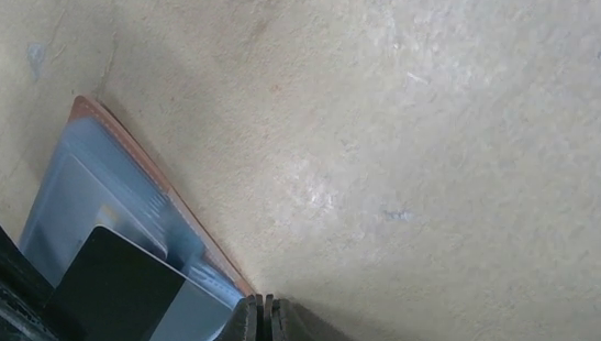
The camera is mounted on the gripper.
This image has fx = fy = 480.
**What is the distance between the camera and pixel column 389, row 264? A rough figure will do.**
5 inches

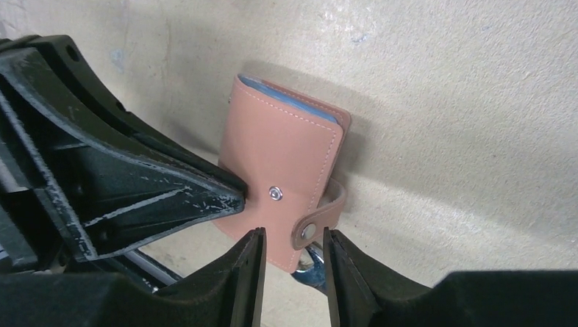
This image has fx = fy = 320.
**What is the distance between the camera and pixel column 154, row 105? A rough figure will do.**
10 inches

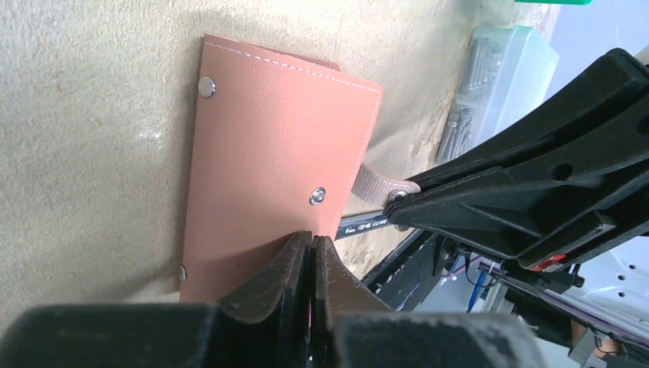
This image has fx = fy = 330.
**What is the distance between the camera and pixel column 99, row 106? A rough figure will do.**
4 inches

